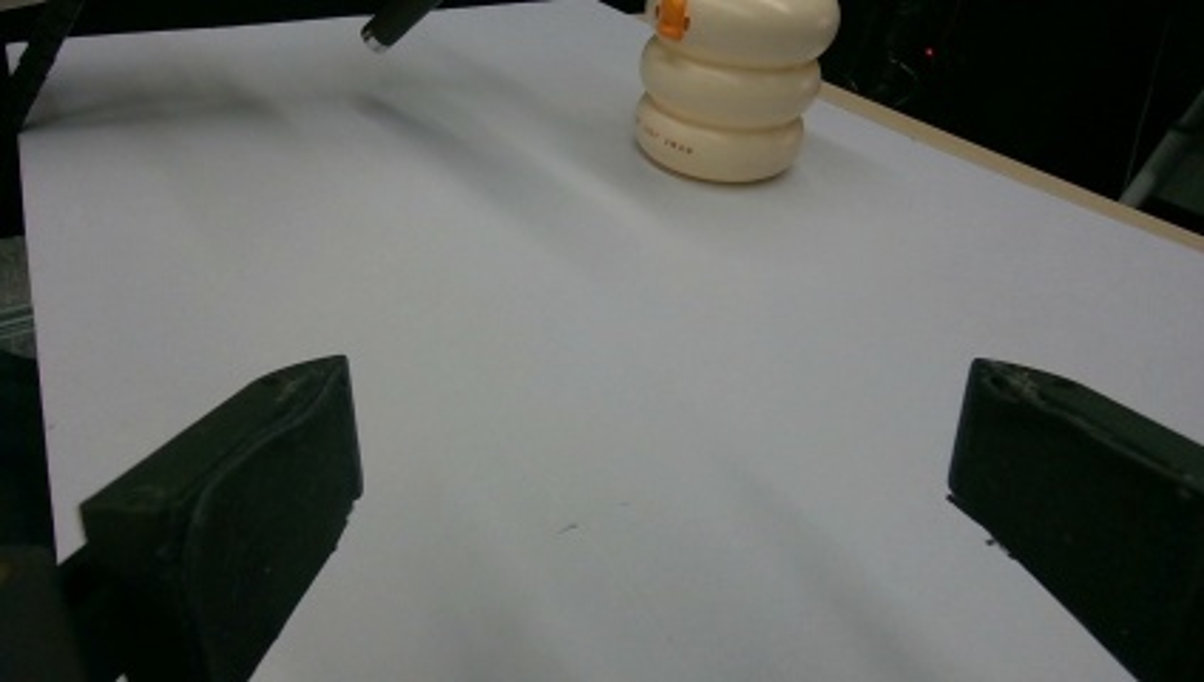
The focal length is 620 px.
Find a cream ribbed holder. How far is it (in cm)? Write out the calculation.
Pixel: (728, 66)
Endpoints: (646, 90), (816, 90)
Size in pixels = 816 − 646 = 170 px
Actual size ≈ 9.2 cm
Distance from the camera = focal length × actual size / size in pixels = 620 × 9.2 / 170 = 33.6 cm
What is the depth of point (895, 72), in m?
1.81
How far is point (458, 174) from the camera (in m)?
0.35
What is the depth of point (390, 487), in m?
0.19
